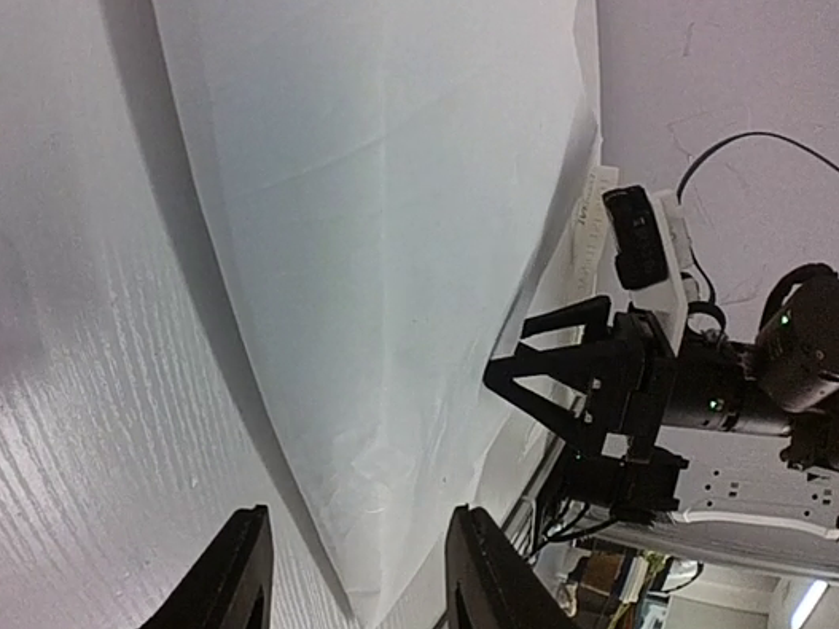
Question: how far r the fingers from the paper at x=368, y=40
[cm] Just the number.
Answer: 16.9

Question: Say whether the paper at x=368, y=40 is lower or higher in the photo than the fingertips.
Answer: higher

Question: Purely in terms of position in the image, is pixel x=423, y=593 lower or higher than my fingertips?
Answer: lower

